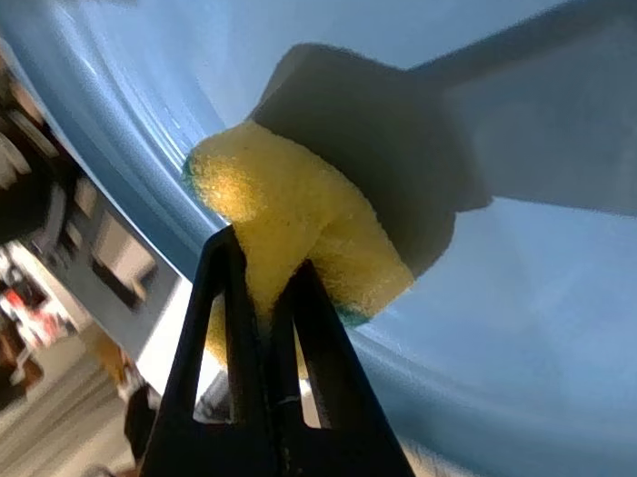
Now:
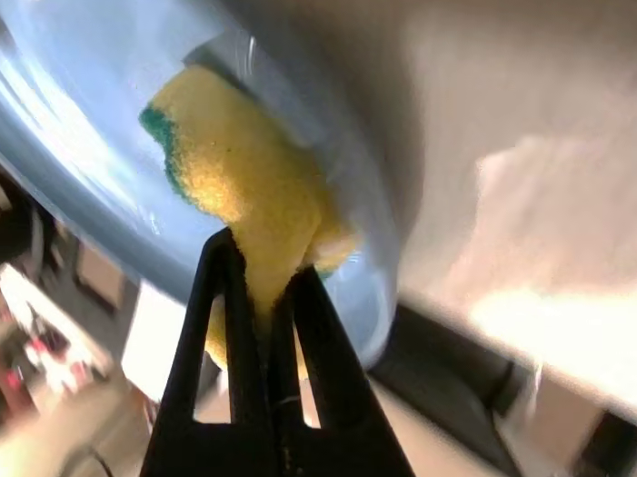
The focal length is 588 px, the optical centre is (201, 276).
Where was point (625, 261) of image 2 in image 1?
out of view
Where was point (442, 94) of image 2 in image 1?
out of view
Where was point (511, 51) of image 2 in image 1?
out of view
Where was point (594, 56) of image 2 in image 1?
out of view
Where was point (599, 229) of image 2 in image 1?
out of view
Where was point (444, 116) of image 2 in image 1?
out of view
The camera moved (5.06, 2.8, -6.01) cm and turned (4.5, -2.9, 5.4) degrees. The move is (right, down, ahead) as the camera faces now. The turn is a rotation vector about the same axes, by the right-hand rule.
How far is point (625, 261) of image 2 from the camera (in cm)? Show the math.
In image 1: out of view, so can't triangulate
Depth by eye ≈ 11.4 cm
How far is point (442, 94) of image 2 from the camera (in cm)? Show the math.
In image 1: out of view, so can't triangulate
Depth by eye ≈ 11.4 cm
